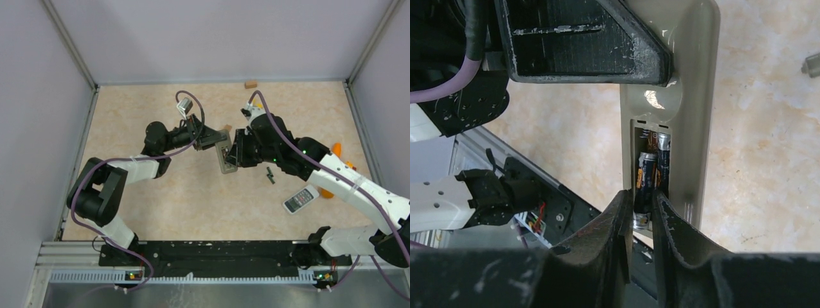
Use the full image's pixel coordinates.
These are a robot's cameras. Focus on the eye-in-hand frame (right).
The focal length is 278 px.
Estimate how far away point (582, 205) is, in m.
0.483
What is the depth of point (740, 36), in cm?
33.8
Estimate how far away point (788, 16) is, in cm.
31.1
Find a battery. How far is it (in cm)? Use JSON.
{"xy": [646, 176], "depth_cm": 14.2}
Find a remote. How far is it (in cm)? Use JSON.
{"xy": [698, 115], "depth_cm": 12.6}
